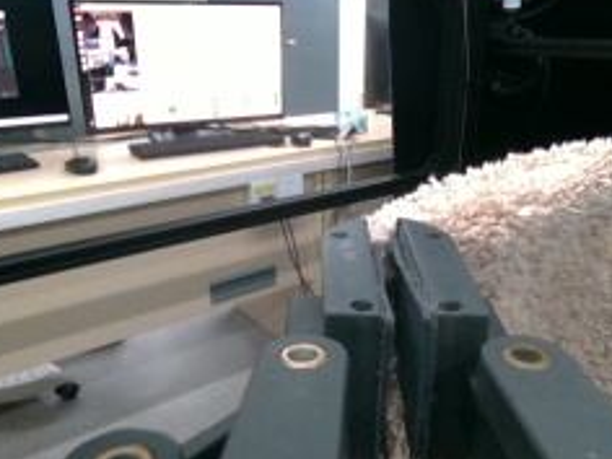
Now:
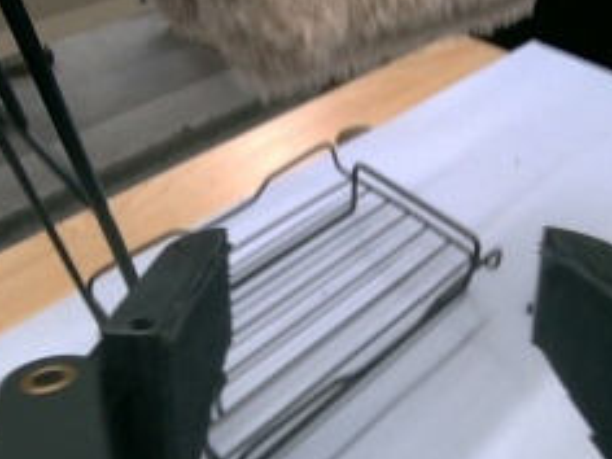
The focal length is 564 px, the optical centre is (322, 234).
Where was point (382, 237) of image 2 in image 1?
out of view
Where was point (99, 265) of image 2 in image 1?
out of view
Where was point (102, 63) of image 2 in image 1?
[167, 342]
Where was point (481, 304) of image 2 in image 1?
out of view
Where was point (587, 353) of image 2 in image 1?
on the gripper
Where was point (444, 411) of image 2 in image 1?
out of view
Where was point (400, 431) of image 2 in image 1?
out of view
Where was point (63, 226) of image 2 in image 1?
out of view
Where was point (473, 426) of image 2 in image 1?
out of view
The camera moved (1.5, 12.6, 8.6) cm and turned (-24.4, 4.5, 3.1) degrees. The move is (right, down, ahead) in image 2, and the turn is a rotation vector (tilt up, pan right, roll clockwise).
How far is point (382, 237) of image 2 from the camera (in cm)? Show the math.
Match in image 1: out of view, so can't triangulate
Depth ~ 40.7 cm
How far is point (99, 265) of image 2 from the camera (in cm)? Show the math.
Match in image 1: out of view, so can't triangulate
Depth ~ 40.7 cm
